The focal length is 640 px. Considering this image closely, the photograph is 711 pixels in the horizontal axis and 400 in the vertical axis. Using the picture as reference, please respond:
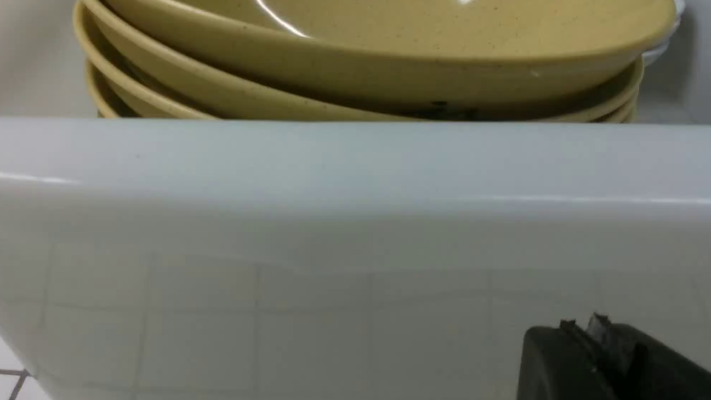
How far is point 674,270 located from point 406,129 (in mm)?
62

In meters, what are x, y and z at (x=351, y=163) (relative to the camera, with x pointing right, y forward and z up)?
(-0.001, 0.132, 0.008)

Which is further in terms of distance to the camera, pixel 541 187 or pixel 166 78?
pixel 166 78

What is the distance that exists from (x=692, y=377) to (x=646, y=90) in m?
0.414

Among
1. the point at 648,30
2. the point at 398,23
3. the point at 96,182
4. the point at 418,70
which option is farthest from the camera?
the point at 398,23

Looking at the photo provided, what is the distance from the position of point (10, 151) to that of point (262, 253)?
2.26 inches

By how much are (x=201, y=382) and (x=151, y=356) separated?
2.2 cm

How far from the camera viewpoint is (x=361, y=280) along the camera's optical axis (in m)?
0.171

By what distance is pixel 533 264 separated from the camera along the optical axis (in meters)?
0.131

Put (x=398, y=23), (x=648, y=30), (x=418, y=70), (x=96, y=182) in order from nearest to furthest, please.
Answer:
(x=96, y=182), (x=418, y=70), (x=648, y=30), (x=398, y=23)

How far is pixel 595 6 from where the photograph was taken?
271 millimetres

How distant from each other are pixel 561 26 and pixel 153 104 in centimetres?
18.1

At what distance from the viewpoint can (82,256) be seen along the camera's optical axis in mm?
169

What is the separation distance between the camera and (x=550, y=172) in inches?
5.17

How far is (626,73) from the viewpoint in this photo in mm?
219

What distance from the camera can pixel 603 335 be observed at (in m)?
0.110

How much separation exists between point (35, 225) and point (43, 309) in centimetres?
7.1

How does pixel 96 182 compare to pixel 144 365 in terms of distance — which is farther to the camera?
pixel 144 365

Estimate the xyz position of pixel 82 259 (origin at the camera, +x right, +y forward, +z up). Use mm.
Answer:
(-73, 170, -16)

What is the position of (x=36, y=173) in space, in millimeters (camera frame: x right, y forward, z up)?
(-64, 128, 5)

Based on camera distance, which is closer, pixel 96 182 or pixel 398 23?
pixel 96 182

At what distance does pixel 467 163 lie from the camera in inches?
5.23

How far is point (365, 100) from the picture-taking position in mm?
184
